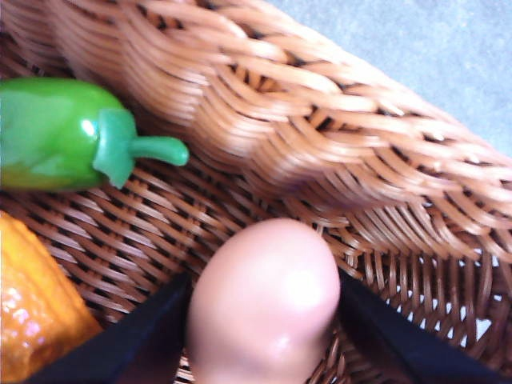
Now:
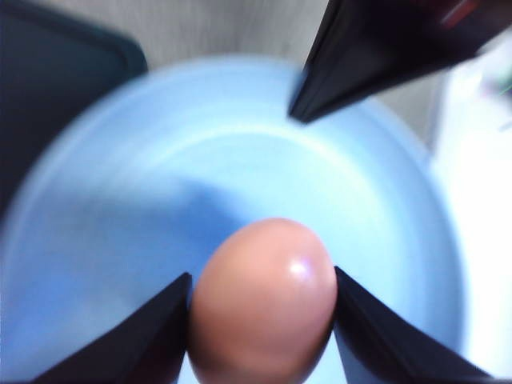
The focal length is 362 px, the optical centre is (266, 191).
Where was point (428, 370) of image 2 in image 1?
on the gripper
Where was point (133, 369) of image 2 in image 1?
on the gripper
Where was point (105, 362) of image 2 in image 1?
on the gripper
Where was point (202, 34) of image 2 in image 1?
out of view
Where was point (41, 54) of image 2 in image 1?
out of view
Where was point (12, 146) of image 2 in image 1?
out of view
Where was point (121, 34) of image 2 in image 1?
out of view
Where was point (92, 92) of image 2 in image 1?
out of view
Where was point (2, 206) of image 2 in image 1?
out of view
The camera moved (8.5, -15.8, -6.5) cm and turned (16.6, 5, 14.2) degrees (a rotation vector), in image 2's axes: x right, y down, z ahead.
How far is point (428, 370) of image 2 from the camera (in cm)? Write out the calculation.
Match in image 1: it moves with the camera, so can't triangulate
Estimated depth ≈ 7.0 cm
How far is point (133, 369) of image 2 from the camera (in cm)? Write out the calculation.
Match in image 1: it moves with the camera, so can't triangulate
Estimated depth ≈ 7.6 cm
